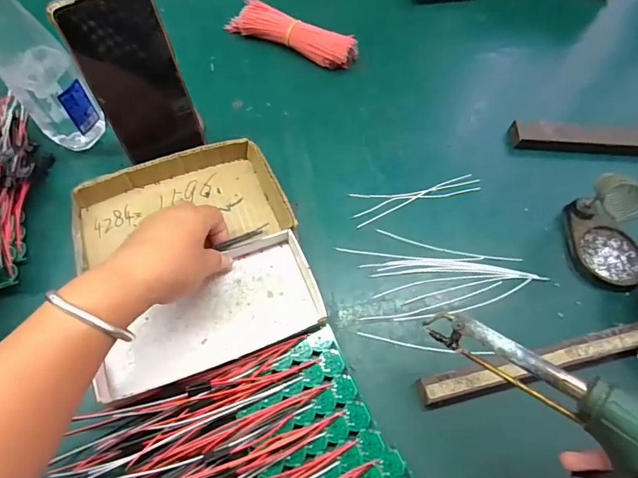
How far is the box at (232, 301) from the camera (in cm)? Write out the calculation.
Endpoints: (93, 389), (327, 311)
Actual size ≈ 22.5 cm
Size in pixels = √((327 − 93)² + (389 − 311)²) = 247 px
Focal length ≈ 410 px
Distance = focal length × actual size ÷ size in pixels = 410 × 22.5 ÷ 247 = 37.3 cm
